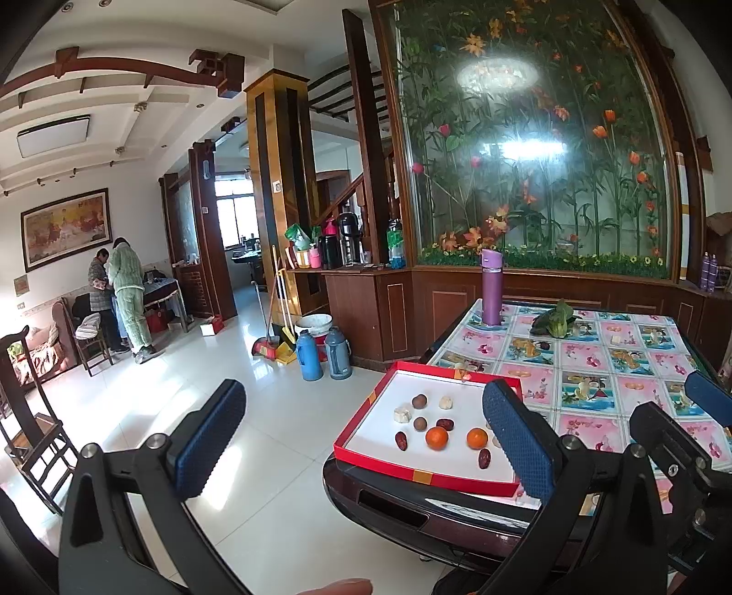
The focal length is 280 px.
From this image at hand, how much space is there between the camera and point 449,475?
1.036 ft

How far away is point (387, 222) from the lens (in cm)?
190.2

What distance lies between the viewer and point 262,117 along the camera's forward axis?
198.2cm

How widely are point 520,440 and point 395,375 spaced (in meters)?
0.509

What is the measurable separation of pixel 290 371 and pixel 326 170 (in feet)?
16.437

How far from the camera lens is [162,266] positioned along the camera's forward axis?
13.231ft

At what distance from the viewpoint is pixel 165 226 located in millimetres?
3961

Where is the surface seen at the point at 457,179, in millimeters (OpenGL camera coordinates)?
(574, 744, -1527)

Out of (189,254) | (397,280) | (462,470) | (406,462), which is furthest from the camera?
(189,254)

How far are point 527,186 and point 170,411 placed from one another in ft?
9.247

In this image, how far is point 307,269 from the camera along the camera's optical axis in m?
2.105

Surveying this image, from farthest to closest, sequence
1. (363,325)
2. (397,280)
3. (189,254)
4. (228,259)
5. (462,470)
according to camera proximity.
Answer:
1. (228,259)
2. (189,254)
3. (363,325)
4. (397,280)
5. (462,470)

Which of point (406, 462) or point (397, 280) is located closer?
point (406, 462)

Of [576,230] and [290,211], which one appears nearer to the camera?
[576,230]

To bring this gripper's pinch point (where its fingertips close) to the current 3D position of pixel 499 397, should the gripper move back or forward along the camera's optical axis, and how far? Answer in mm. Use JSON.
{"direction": "back", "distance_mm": 37}

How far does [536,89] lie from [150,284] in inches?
173.36

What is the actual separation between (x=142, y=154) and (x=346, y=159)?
13.430 feet

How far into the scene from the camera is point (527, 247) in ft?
4.750

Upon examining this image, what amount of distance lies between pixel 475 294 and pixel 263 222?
1.837 metres

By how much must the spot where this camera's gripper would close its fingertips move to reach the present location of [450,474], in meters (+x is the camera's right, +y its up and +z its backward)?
(0.119, -0.199, -0.185)

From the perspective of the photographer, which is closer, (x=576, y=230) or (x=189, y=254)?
(x=576, y=230)

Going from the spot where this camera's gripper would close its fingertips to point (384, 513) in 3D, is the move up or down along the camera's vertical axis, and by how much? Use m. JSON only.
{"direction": "down", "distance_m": 0.248}

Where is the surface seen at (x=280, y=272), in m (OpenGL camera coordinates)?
(-0.687, 0.243, -2.257)

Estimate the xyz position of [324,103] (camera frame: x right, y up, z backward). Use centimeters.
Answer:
(-57.4, 295.3, -341.6)

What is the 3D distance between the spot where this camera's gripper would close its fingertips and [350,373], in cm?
192.6

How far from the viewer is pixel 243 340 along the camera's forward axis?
111.99 inches

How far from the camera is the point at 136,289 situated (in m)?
2.341
